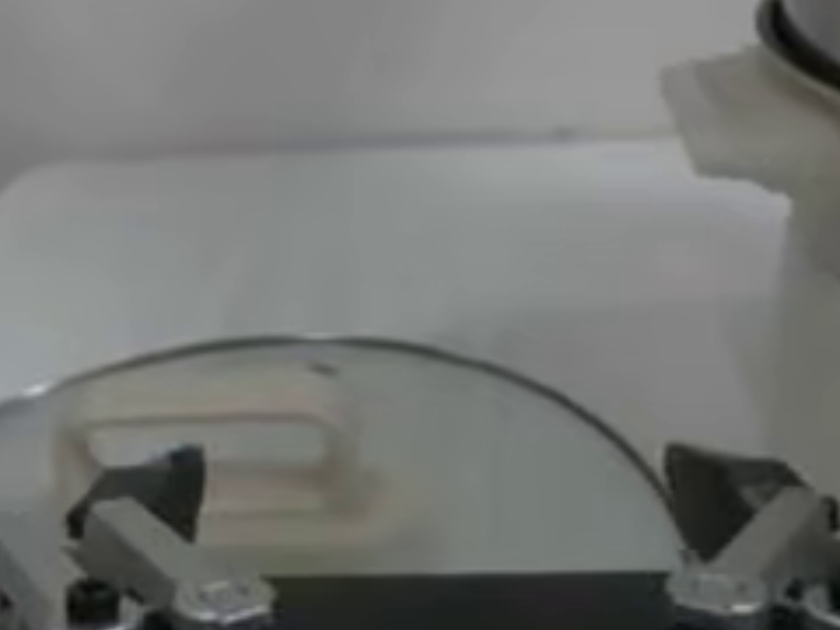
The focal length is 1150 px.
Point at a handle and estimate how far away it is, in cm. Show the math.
Pixel: (761, 134)
Edge pixels: (718, 177), (797, 88)
Size in pixels = sqrt((797 - 718)^2 + (177 - 88)^2) = 119 px
Real size: about 3.4 cm
Depth = focal length * real size / size in pixels = 1150 * 3.4 / 119 = 32.9 cm
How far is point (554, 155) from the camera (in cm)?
66.1
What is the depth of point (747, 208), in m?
0.58
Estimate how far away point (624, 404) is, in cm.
43.1
